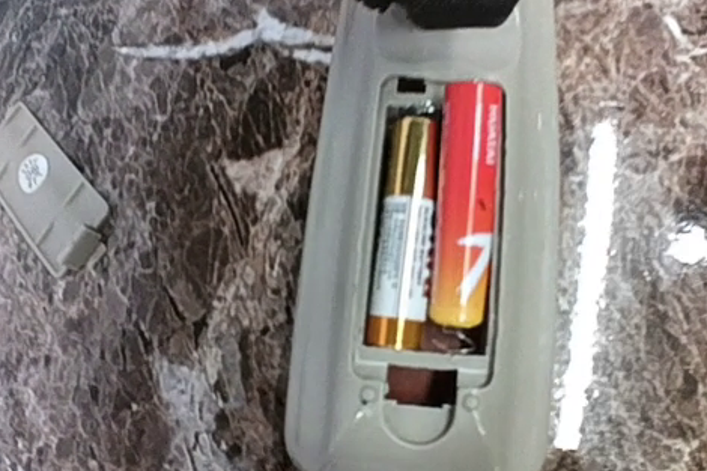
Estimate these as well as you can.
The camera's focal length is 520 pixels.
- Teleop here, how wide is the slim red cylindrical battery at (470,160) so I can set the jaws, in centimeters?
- Around 1.0cm.
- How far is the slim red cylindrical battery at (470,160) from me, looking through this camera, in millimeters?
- Around 89mm.
